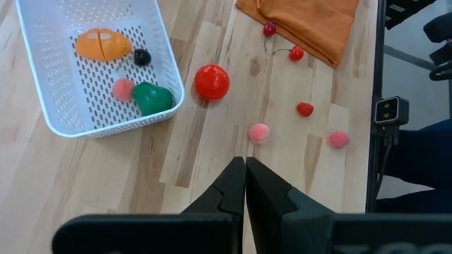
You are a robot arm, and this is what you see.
Query: Identify the smaller object in real life: the red ball at x=212, y=81 or the small pink ball at x=259, y=130.
Result: small pink ball
Query: In this photo, which way must the small pink ball at x=259, y=130 travel vertically to reach the red ball at x=212, y=81: up or down?
Result: up
